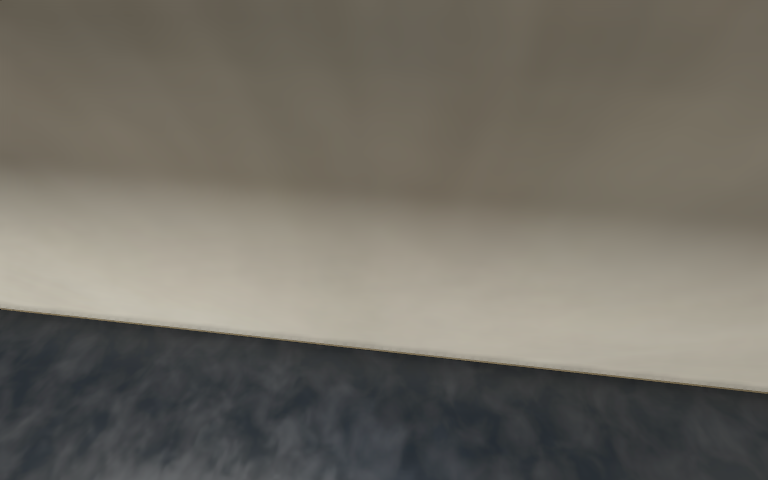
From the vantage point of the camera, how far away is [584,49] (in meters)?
0.102

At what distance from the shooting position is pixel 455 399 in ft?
1.351

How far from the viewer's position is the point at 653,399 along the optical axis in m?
0.414

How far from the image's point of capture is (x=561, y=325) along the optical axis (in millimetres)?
299

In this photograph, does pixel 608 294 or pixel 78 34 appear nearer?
pixel 78 34

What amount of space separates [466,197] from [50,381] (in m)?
0.628

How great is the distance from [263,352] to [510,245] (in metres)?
0.404

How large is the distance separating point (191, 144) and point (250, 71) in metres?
0.062

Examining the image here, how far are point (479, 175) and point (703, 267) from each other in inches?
7.03

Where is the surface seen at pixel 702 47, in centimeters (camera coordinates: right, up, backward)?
(10.7, 6.5, -9.8)

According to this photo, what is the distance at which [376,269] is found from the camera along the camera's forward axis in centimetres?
24.4

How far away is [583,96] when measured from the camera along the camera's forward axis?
0.377ft

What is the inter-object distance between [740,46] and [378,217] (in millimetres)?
161

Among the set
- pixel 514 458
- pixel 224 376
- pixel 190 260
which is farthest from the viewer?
pixel 224 376

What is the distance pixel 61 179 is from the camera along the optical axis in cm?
19.1

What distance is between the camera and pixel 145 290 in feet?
1.120

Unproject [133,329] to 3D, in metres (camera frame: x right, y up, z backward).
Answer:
(-0.399, -0.143, -0.465)

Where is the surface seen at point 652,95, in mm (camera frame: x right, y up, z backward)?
(103, 56, -112)

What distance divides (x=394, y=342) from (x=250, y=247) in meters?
0.250

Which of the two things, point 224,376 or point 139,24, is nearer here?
point 139,24

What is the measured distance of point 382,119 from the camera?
13.2cm

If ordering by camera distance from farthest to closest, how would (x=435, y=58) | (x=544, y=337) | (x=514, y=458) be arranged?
1. (x=514, y=458)
2. (x=544, y=337)
3. (x=435, y=58)

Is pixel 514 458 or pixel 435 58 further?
pixel 514 458
